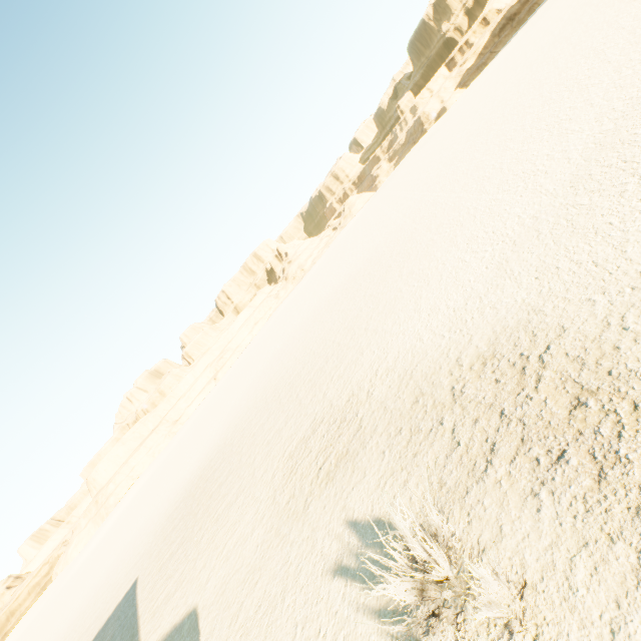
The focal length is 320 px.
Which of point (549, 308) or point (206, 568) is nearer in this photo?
point (549, 308)

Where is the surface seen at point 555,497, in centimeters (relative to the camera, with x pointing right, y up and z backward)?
(304, -229, -414)

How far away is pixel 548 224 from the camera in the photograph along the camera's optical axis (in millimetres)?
8617

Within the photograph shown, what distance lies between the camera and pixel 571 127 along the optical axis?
11.8m

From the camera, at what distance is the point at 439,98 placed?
249ft

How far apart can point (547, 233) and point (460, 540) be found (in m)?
7.69

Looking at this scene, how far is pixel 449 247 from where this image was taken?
13.6 meters

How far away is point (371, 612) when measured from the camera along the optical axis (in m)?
5.14

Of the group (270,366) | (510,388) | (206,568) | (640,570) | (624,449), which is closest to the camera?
(640,570)

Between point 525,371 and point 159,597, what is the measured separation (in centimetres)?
1654

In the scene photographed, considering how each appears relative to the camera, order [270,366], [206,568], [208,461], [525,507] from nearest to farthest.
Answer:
[525,507]
[206,568]
[208,461]
[270,366]

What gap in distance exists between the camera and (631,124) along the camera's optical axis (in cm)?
865

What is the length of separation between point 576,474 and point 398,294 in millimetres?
11176

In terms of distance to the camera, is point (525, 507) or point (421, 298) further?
point (421, 298)

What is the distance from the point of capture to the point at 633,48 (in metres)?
12.1

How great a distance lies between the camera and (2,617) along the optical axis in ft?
218

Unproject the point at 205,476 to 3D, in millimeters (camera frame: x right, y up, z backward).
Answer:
(-7799, -10592, -21797)

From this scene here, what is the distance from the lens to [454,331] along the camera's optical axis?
8.83 meters

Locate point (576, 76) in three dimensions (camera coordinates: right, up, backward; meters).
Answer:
(12.31, 11.73, -15.41)

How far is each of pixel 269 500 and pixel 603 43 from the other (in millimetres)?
25321

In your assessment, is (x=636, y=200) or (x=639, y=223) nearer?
(x=639, y=223)

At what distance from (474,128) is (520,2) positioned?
64.4 metres

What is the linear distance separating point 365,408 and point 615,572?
6.91 m
